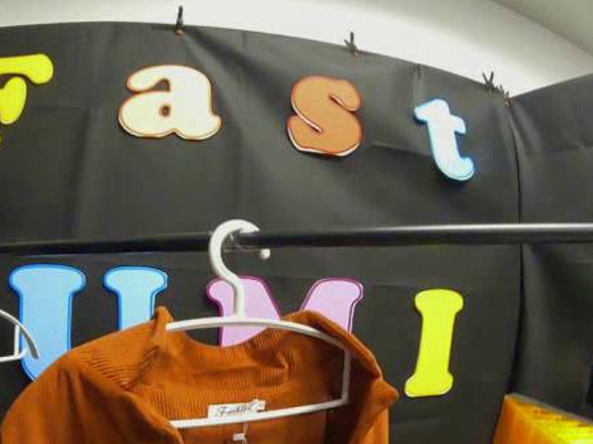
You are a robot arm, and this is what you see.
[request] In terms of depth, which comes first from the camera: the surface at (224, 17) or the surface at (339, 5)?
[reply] surface at (224, 17)
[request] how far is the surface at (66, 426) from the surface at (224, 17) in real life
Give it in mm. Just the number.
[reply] 1461
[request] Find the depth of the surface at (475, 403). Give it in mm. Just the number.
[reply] 976
